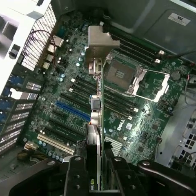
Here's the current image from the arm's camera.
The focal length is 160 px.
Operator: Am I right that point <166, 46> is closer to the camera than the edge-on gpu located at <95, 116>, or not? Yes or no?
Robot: No.
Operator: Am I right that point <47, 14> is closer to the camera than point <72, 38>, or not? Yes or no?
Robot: Yes.
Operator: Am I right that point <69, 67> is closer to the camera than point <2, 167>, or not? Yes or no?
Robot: No.
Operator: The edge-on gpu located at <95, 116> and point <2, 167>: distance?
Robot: 19.9 centimetres.
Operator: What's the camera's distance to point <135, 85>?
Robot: 35.8 centimetres.
